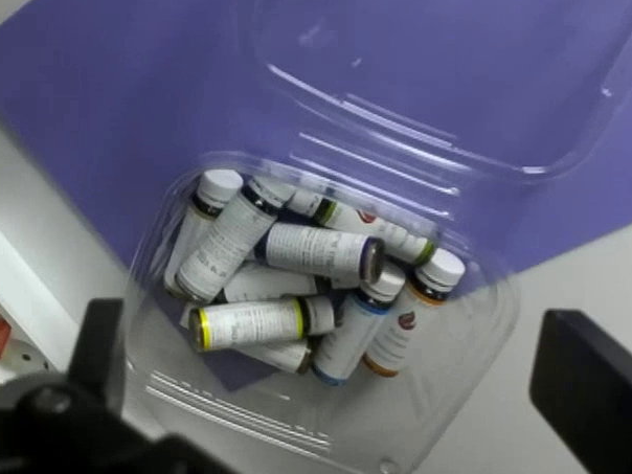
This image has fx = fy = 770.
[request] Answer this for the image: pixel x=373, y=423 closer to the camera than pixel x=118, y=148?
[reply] No
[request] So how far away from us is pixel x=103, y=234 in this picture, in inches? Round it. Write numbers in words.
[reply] Seventeen inches
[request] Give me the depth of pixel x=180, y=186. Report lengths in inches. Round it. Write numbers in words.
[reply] Seventeen inches
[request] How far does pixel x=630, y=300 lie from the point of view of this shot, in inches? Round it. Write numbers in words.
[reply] Eighteen inches
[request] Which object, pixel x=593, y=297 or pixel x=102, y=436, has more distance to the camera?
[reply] Pixel x=593, y=297
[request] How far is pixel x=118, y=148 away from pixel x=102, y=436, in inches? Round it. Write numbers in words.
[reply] Thirteen inches
